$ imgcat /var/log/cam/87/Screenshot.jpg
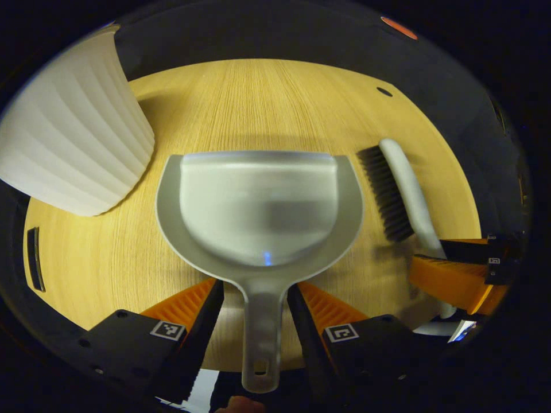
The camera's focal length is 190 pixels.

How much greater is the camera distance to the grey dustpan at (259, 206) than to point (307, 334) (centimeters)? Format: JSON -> {"answer_cm": 9.6}
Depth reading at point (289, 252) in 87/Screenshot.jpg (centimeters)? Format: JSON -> {"answer_cm": 15.8}
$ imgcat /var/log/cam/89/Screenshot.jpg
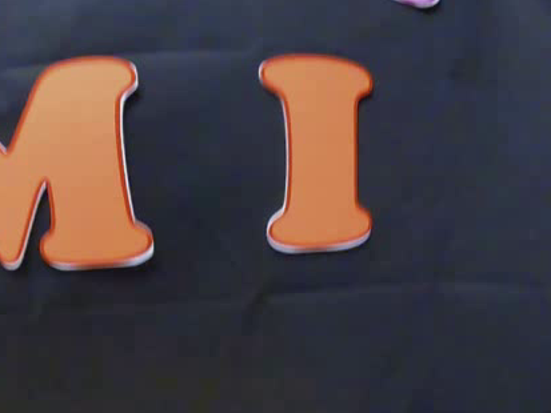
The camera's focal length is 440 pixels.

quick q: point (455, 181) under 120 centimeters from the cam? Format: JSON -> {"answer": true}
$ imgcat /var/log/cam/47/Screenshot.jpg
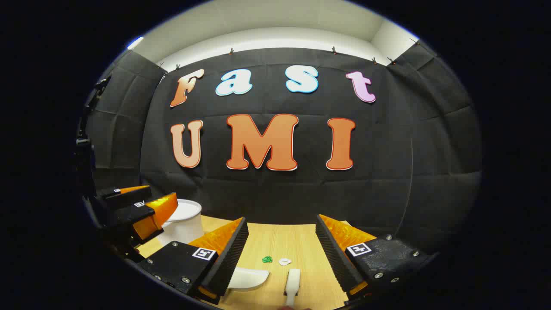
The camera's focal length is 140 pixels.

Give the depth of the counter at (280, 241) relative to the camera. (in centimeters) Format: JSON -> {"answer_cm": 53.3}
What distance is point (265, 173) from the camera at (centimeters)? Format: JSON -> {"answer_cm": 67.7}
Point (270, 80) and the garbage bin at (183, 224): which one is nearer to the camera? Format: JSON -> {"answer": "garbage bin at (183, 224)"}
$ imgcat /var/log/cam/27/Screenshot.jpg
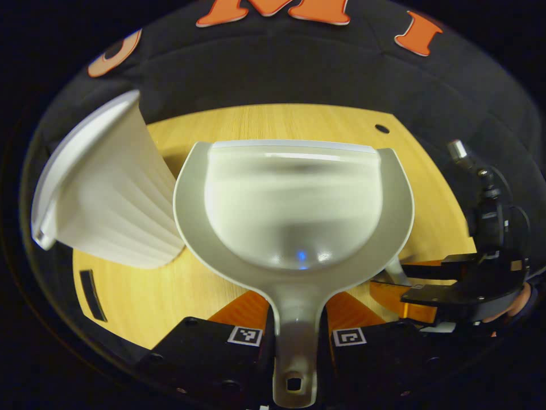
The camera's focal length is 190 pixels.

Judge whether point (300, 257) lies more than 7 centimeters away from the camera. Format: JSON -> {"answer": true}
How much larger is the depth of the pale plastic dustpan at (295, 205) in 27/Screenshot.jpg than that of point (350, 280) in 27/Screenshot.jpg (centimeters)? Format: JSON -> {"answer_cm": 5.8}
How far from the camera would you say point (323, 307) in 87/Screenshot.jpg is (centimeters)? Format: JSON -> {"answer_cm": 9.2}
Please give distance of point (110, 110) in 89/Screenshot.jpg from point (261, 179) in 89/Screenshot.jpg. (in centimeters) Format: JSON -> {"answer_cm": 19.8}
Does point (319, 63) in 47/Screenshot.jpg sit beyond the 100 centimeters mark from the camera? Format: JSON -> {"answer": false}
